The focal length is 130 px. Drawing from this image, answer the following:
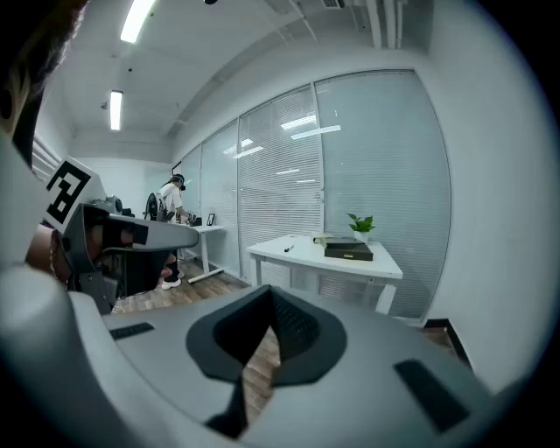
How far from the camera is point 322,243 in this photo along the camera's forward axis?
0.834 meters

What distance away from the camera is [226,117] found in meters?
1.710

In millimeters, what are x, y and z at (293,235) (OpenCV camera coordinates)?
(146, 114, 1227)

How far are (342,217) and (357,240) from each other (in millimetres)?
326

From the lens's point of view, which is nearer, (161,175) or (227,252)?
(227,252)

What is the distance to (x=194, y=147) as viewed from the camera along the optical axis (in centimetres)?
225.1

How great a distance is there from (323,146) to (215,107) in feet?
7.601

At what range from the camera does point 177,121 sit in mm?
2330

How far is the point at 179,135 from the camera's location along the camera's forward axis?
2.794 meters

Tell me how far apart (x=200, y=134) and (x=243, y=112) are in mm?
1274

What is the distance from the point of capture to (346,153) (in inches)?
38.10

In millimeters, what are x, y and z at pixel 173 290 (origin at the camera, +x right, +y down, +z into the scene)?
(-1323, 855, 1314)

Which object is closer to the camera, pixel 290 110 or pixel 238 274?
pixel 290 110

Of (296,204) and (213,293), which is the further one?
(213,293)

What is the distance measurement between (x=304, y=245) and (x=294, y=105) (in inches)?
57.30

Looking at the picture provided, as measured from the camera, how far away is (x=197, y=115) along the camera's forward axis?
2.241 m

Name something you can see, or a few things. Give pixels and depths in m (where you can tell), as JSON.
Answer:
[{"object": "person", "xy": [176, 197]}, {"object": "box", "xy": [349, 253], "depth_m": 0.584}]

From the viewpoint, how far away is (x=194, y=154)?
2.303m
